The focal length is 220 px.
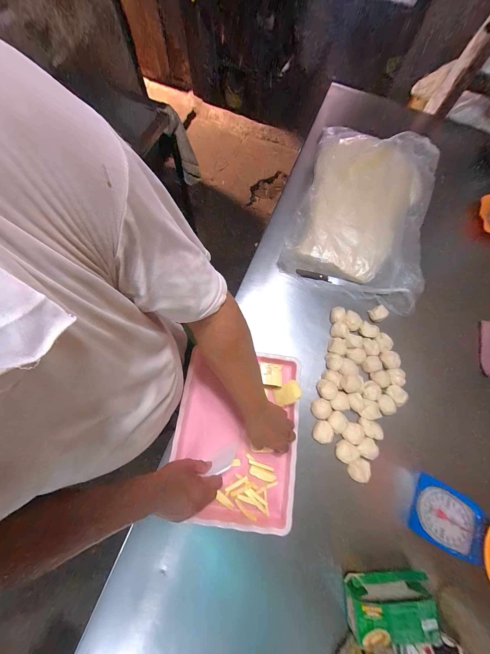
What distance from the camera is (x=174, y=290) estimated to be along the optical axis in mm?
237

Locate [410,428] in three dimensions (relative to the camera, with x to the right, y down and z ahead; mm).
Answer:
(434, 268, 574)

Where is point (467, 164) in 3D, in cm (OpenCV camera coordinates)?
(75.6, -55.4, 74.4)

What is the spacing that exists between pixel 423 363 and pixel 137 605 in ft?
3.450

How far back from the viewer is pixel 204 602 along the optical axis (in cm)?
62.1

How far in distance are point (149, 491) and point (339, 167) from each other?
1041 mm

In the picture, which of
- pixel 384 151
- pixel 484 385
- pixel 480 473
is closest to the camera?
pixel 480 473

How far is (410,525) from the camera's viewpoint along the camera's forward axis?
1.622ft

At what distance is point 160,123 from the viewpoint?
85.3cm

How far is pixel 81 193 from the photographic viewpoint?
13.4cm

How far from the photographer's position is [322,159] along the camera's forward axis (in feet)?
2.530

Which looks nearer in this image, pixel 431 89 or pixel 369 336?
pixel 369 336

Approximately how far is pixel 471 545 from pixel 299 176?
104.7 cm

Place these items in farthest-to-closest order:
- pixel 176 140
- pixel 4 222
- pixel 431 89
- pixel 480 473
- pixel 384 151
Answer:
pixel 431 89 → pixel 176 140 → pixel 384 151 → pixel 480 473 → pixel 4 222

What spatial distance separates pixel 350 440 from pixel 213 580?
1.989 ft

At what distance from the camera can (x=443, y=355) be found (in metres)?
0.592

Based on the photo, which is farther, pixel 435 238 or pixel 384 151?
pixel 435 238

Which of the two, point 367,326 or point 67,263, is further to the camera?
point 367,326

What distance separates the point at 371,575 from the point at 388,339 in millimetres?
507

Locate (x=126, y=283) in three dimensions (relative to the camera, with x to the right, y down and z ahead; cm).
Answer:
(-10.6, -3.9, 19.5)

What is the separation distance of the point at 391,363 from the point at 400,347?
0.081 metres

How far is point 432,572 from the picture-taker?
47.4 cm

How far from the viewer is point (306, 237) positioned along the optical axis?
0.594 metres
